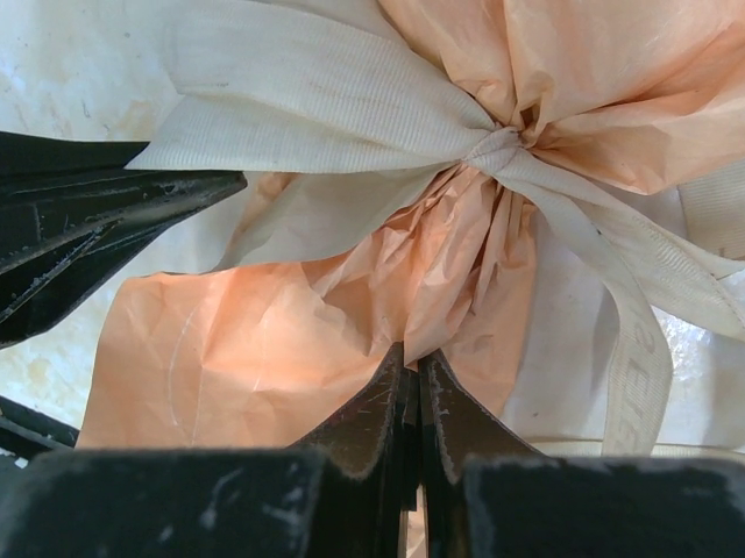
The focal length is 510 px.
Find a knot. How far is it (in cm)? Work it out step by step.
Location: (490, 156)
Endpoints: (477, 169), (516, 130)
Apparent size = √((516 - 477)² + (169 - 130)²) = 55 px
Real size ≈ 1.3 cm
Depth = focal length × real size / apparent size = 510 × 1.3 / 55 = 12.1 cm
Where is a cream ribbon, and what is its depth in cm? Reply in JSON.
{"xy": [316, 101], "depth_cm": 10.8}
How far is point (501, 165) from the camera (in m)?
0.113
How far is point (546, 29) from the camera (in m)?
0.100
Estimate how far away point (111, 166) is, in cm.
11.9
